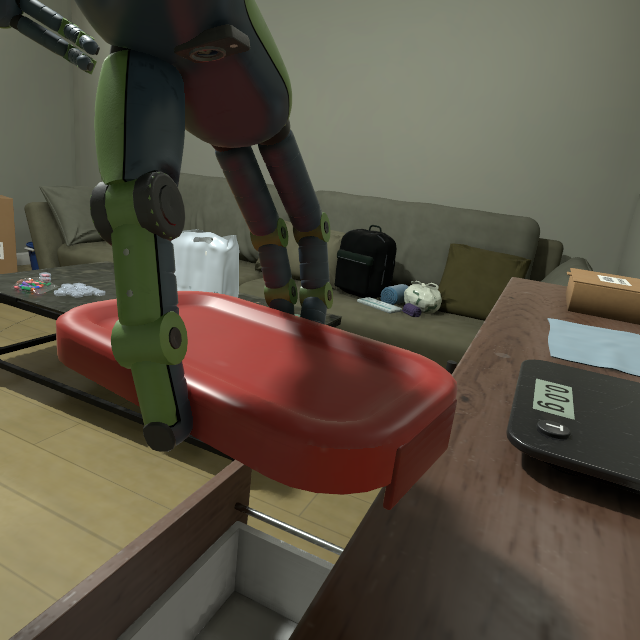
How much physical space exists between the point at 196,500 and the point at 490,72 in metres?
2.836

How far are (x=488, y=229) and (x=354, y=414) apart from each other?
2.529 m

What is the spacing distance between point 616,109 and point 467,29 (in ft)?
2.960

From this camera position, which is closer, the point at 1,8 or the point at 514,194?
the point at 1,8

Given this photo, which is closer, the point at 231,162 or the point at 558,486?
the point at 231,162

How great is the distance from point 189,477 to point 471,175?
227.5 centimetres

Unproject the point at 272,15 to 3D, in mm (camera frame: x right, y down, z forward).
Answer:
(-308, -1974, 3145)

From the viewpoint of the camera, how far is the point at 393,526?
21.2 centimetres

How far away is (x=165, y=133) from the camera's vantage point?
0.152 m

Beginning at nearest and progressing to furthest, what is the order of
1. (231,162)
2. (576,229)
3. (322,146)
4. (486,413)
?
1. (231,162)
2. (486,413)
3. (576,229)
4. (322,146)

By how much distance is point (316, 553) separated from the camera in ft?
4.181

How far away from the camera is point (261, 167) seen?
3407 mm

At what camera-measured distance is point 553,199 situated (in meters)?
2.677

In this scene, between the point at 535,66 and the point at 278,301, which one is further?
the point at 535,66

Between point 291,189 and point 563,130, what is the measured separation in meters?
2.860

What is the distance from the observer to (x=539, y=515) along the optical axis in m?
0.231

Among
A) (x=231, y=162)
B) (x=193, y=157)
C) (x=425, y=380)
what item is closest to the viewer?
(x=425, y=380)

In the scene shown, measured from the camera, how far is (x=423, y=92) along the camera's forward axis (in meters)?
2.850

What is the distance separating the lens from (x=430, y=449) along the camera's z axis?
170mm

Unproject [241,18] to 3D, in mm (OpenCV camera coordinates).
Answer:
(-25, -95, 153)

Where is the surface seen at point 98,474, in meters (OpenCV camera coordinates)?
(-0.678, 0.473, 1.485)

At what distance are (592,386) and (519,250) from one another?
2277 millimetres

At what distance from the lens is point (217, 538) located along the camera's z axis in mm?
667
